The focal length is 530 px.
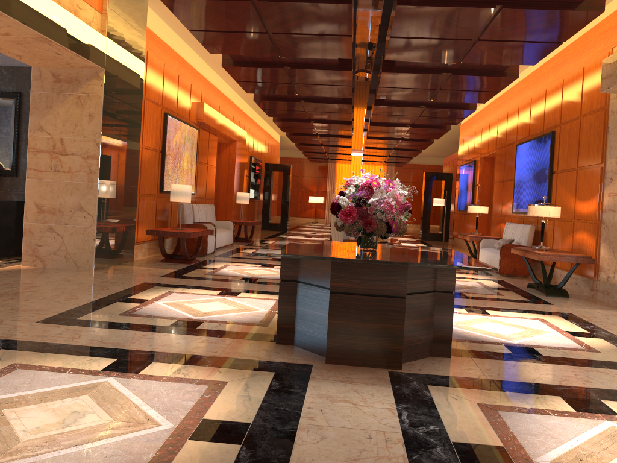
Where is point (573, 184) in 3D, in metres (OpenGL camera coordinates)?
(4.13, 0.40, -8.33)

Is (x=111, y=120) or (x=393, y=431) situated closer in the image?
(x=393, y=431)

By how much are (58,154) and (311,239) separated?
1004 centimetres

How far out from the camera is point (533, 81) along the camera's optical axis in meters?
10.6

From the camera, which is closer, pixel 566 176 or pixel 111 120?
pixel 111 120

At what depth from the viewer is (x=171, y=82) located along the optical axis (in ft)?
32.7

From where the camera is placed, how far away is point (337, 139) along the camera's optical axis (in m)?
17.8

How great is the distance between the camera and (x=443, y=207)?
19392mm

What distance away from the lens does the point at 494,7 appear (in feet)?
18.7

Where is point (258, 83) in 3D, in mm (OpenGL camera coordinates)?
(-932, 2373, -10009)

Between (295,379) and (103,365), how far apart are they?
3.96 ft

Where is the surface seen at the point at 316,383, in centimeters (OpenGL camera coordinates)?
(5, -105, -324)

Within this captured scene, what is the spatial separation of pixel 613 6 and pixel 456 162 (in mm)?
14104

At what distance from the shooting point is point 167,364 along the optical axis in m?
3.44

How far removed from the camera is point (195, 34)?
7.23 meters

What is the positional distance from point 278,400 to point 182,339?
138 cm

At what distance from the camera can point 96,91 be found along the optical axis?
7.23 m

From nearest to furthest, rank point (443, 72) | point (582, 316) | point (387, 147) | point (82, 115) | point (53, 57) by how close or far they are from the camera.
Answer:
point (582, 316), point (53, 57), point (82, 115), point (443, 72), point (387, 147)

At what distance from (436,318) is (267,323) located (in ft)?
5.07

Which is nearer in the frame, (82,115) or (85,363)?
(85,363)

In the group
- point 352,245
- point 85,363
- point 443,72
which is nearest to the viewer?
point 85,363

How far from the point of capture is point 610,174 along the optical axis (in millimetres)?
7260

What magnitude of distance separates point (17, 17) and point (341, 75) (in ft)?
16.6
